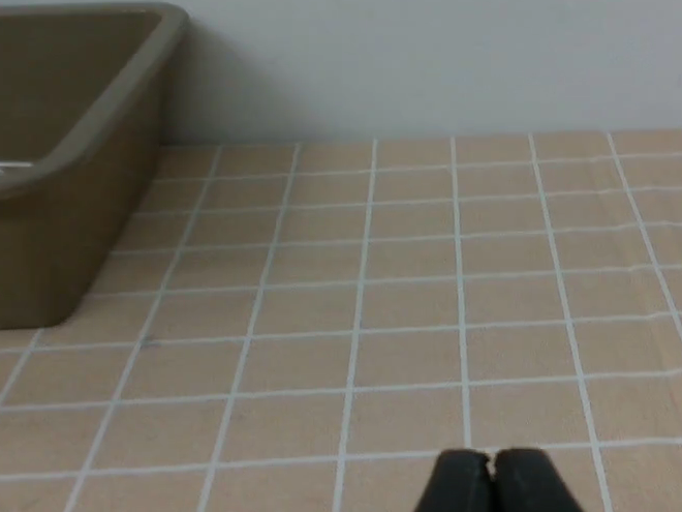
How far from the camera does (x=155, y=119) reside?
559 mm

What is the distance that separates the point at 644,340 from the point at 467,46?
24.1 cm

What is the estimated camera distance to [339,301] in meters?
0.44

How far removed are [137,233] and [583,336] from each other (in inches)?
9.82

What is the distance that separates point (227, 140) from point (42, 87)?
0.360 feet

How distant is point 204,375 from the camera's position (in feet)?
1.34

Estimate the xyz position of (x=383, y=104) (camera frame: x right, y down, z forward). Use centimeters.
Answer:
(2.7, -9.4, 58.7)

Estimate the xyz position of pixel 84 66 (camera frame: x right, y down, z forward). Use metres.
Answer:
(-0.148, -0.110, 0.574)

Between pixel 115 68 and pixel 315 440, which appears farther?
pixel 115 68

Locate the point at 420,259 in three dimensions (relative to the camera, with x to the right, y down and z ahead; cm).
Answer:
(3.9, 0.2, 46.7)

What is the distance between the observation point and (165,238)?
1.682ft

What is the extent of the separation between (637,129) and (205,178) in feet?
0.86

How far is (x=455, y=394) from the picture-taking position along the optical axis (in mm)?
377

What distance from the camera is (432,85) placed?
576 millimetres

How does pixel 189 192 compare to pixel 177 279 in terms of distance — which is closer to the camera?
pixel 177 279

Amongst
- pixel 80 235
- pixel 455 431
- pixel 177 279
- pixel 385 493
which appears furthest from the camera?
pixel 177 279

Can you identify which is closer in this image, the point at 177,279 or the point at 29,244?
the point at 29,244

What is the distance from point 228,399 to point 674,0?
0.34 m

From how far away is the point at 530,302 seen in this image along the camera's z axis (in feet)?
1.39

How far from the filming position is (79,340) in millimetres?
441

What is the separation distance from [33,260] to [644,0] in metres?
0.36

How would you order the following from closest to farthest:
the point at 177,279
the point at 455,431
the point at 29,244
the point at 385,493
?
the point at 385,493
the point at 455,431
the point at 29,244
the point at 177,279

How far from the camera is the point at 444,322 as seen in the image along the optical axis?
42.0 centimetres
